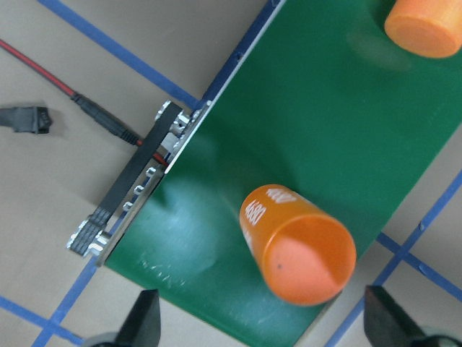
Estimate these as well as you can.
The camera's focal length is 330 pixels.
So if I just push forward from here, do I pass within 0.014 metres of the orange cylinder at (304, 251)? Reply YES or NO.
NO.
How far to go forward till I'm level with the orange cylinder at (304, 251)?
8 millimetres.
